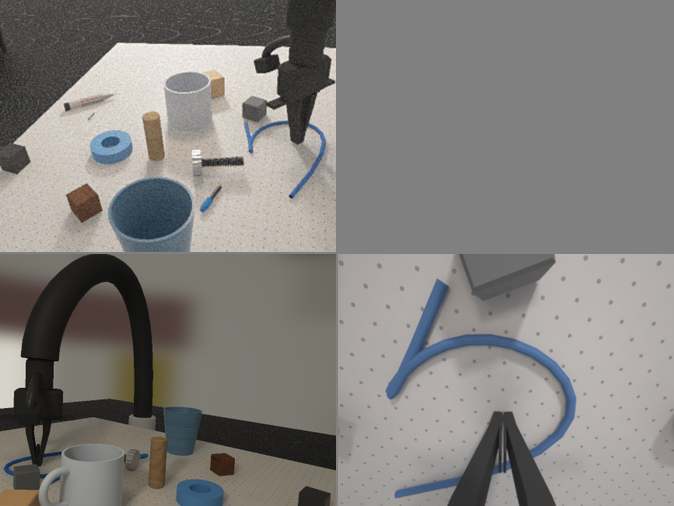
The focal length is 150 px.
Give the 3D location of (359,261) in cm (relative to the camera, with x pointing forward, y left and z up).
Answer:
(8.0, 7.6, 6.1)

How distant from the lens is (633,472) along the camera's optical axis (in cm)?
14.0

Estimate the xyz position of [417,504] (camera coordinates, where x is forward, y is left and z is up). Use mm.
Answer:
(156, 90, -126)

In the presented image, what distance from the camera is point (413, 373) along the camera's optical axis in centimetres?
10.3

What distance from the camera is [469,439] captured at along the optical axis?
0.125 metres

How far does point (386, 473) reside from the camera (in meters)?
0.139

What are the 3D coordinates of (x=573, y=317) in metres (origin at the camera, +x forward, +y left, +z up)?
(0.090, -0.039, 0.036)

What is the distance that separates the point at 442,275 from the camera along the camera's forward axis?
3.23 inches

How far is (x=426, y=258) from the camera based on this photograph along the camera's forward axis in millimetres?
79

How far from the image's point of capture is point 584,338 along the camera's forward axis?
9.5cm

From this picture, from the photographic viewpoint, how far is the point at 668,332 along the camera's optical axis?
0.094m

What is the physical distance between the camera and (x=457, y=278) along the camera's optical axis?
0.271 feet
